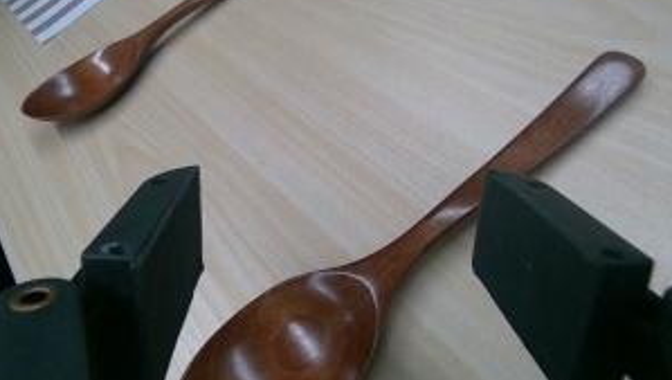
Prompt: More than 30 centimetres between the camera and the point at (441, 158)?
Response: no

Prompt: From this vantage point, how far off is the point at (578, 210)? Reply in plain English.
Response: 8.4 centimetres.

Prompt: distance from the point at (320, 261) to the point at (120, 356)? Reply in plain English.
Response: Approximately 10.1 centimetres.

